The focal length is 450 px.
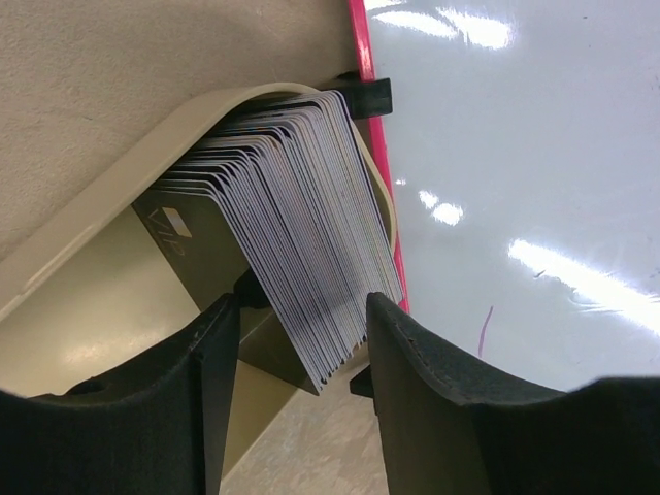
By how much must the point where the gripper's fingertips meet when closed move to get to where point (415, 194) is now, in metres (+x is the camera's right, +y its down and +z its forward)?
(0.047, -0.042, 0.056)

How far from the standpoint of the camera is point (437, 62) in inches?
7.30

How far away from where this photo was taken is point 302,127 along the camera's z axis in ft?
0.413

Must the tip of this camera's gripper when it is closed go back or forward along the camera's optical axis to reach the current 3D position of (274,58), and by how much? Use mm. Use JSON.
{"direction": "forward", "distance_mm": 29}

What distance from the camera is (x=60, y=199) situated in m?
0.141

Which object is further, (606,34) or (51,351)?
(606,34)

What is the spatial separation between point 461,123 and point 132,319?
155mm

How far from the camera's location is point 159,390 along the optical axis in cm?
6.9

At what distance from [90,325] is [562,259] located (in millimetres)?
205

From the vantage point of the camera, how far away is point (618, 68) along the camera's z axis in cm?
18.5

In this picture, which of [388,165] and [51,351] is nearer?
[51,351]

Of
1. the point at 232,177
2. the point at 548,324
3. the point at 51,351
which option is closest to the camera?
the point at 232,177

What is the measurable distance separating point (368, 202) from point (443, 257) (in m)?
0.081

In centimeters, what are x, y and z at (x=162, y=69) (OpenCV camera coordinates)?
(-5.8, -6.1, 15.2)

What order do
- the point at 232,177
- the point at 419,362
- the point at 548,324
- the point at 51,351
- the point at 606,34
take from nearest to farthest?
the point at 419,362, the point at 232,177, the point at 51,351, the point at 606,34, the point at 548,324

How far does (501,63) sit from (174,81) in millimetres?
128

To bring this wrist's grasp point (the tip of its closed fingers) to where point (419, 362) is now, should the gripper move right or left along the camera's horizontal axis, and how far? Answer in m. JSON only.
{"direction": "right", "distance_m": 0.027}

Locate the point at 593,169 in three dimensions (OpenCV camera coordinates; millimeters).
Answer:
(114, -34, 199)

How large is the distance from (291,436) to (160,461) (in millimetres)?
189

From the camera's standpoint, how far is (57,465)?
0.145 ft

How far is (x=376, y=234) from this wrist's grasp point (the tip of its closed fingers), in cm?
3.4

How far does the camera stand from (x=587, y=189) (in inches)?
7.97

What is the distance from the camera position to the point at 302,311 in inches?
5.48

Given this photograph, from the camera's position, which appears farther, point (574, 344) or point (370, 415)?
point (370, 415)

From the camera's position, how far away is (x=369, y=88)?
0.561 ft

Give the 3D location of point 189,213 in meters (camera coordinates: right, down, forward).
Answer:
(-0.040, -0.010, 0.126)

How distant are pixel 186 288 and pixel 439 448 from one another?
130mm
